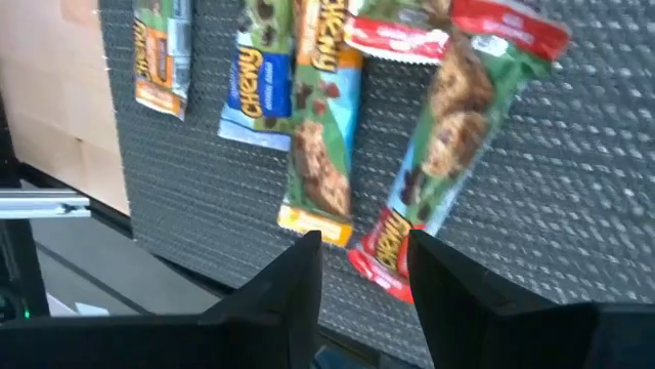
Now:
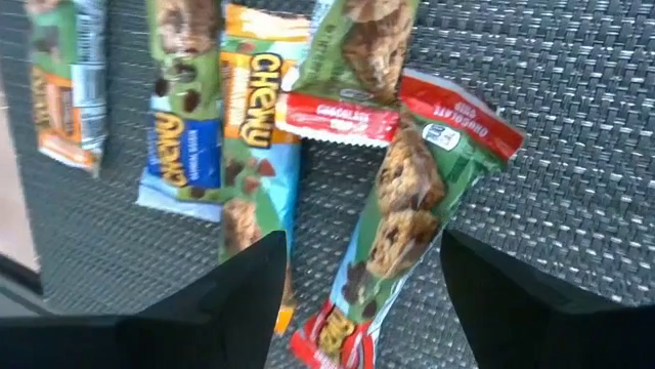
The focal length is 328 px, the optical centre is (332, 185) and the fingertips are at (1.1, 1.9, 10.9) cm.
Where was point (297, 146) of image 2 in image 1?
[358, 71]
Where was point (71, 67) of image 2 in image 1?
[167, 20]
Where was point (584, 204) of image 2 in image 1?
[630, 108]
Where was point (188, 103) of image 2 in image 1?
[266, 37]
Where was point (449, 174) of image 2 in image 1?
[498, 76]
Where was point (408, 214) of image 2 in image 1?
[460, 118]
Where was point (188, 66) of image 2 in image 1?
[267, 4]
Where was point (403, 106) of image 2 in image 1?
[454, 24]
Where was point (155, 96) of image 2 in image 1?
[239, 33]
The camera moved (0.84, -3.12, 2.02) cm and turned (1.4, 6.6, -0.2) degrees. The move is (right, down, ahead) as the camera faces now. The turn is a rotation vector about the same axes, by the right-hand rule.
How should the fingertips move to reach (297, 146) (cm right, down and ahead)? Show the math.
Same point in image 1: (358, 71)
Lens distortion: small
With the camera's turn undone = (358, 71) rotated by (-1.4, -6.6, 0.2) degrees = (320, 80)
Parallax in y = 80 - 146 = -66 px
Pixels from centre = 80 - 185 = -105 px
Depth = (focal length * move down - pixels from centre * move ahead) / parallax = (328 * (-3.12) - (-105) * 2.02) / (-66) = (-1023.36 - (-212.1)) / (-66) = -811.26 / (-66) = 12.3 cm
Right of the camera = (x - centre x) * depth / focal length = (297 - 332) * 12.3 / 328 = -1.3 cm
Down from the camera = (y - centre y) * depth / focal length = (146 - 185) * 12.3 / 328 = -1.5 cm
From the fingertips = (right, down, depth) - fingertips = (-1.3, -1.5, 12.3) - (1.1, 1.9, 10.9) = (-2.4, -3.4, 1.4) cm
Is that point where the fingertips would close? no
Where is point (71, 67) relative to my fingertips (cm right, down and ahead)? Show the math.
Same point in image 1: (167, 20)
Lens distortion: small
With the camera's turn undone = (167, 20) rotated by (-1.4, -6.6, 0.2) degrees = (120, 18)
Parallax in x = 120 - 71 = 49 px
Pixels from centre = 120 - 332 = -212 px
Depth = (focal length * move right - pixels from centre * move ahead) / parallax = (328 * 0.84 - (-212) * 2.02) / 49 = (275.52 - (-428.24)) / 49 = 703.76 / 49 = 14.4 cm
Right of the camera = (x - centre x) * depth / focal length = (71 - 332) * 14.4 / 328 = -11.5 cm
Down from the camera = (y - centre y) * depth / focal length = (67 - 185) * 14.4 / 328 = -5.2 cm
From the fingertips = (right, down, depth) - fingertips = (-11.5, -5.2, 14.4) - (1.1, 1.9, 10.9) = (-12.6, -7.1, 3.5) cm
Is that point where the fingertips would close? no
